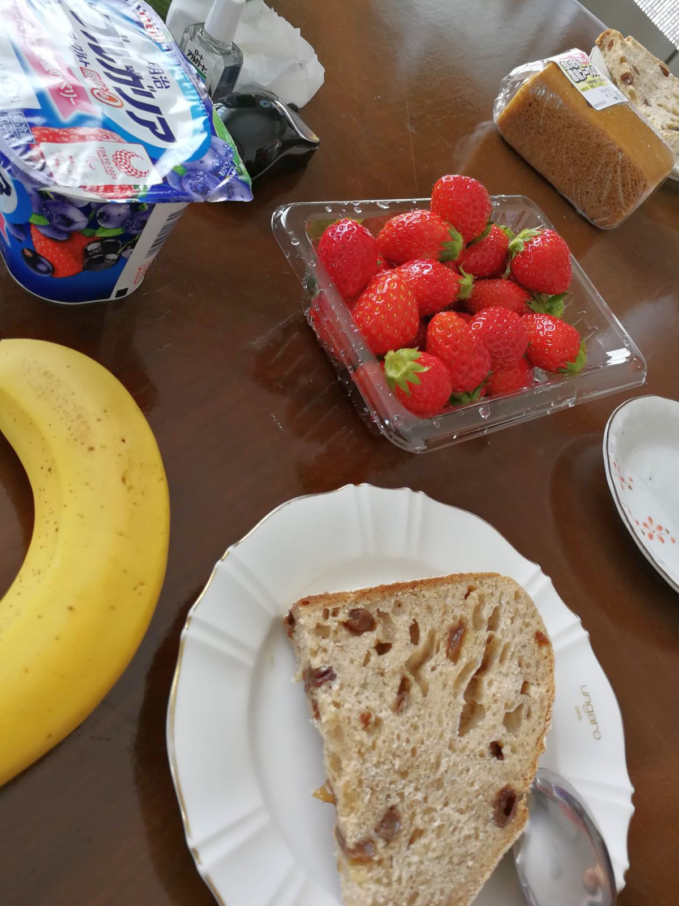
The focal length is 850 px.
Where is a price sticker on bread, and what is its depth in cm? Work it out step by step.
Location: (588, 80)
Edges: (559, 54), (624, 103)
Apparent size = sqrt((624 - 559)**2 + (103 - 54)**2) = 81 px
Actual size ~ 5.0 cm
Depth = focal length * actual size / apparent size = 850 * 5.0 / 81 = 52.5 cm
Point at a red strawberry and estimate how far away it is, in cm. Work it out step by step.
Location: (417, 238)
Edges: (378, 236), (460, 240)
Apparent size = sqrt((460 - 378)**2 + (240 - 236)**2) = 82 px
Actual size ~ 3.8 cm
Depth = focal length * actual size / apparent size = 850 * 3.8 / 82 = 39.4 cm
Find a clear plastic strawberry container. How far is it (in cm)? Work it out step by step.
Location: (467, 418)
Edges: (271, 227), (638, 385)
Apparent size = sqrt((638 - 271)**2 + (385 - 227)**2) = 400 px
Actual size ~ 18.1 cm
Depth = focal length * actual size / apparent size = 850 * 18.1 / 400 = 38.5 cm
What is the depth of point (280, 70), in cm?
44.7
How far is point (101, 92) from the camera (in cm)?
29.6
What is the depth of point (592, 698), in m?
0.35
